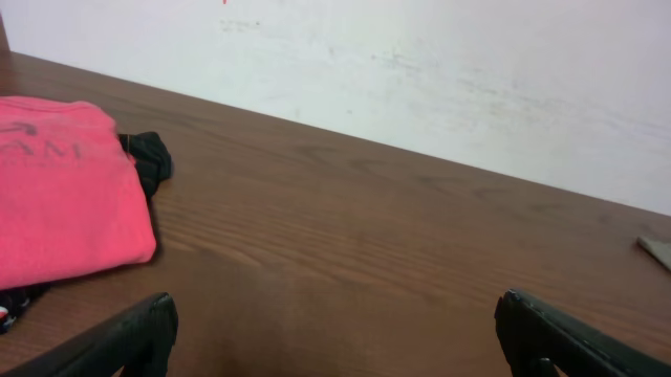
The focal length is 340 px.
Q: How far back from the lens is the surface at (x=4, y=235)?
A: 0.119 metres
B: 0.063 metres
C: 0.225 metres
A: C: 0.225 metres
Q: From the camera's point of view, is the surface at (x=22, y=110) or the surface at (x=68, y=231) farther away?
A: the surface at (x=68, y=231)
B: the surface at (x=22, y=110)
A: B: the surface at (x=22, y=110)
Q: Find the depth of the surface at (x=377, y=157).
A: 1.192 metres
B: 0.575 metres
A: B: 0.575 metres
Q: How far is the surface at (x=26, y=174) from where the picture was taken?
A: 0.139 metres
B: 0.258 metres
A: B: 0.258 metres
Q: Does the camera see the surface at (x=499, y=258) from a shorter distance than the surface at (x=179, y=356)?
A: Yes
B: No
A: B: No
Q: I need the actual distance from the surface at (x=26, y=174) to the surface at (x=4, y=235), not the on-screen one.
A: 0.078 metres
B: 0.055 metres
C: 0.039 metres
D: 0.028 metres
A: B: 0.055 metres
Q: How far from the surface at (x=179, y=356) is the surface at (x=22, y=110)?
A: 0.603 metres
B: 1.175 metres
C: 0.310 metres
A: C: 0.310 metres
